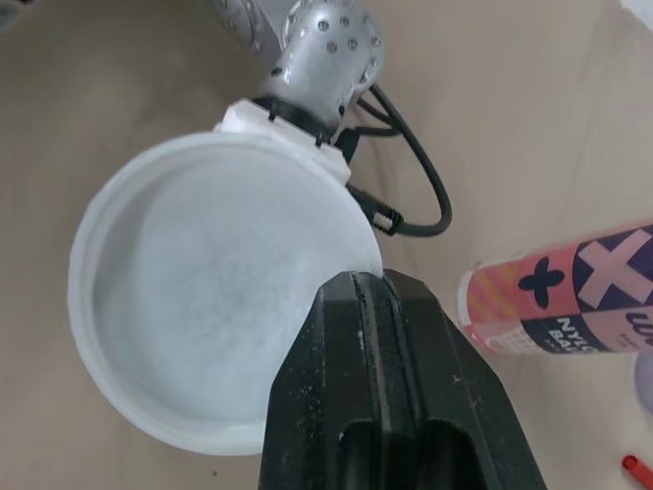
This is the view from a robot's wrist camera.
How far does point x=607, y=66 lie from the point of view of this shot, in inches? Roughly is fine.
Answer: 18 in
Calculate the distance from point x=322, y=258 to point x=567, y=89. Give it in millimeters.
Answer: 428 mm
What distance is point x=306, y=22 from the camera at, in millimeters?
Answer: 218 mm
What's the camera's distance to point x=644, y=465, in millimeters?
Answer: 334 mm
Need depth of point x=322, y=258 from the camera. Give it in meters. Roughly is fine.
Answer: 0.10 m
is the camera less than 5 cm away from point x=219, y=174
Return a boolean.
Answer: false
